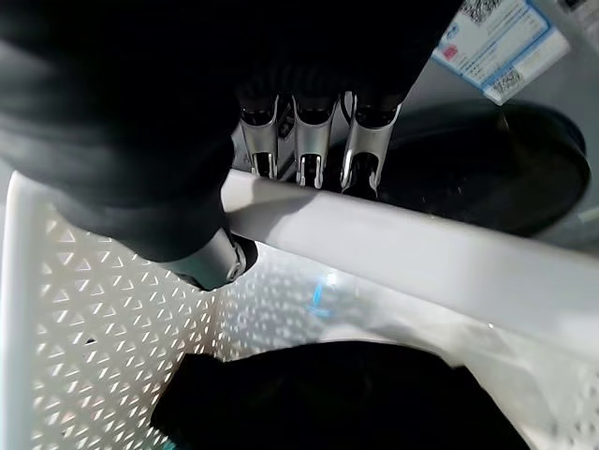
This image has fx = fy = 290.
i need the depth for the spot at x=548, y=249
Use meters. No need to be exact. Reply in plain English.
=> Looks like 0.07m.
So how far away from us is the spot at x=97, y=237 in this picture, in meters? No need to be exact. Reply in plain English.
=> About 0.13m.
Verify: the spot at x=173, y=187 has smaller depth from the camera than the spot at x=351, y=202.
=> Yes.
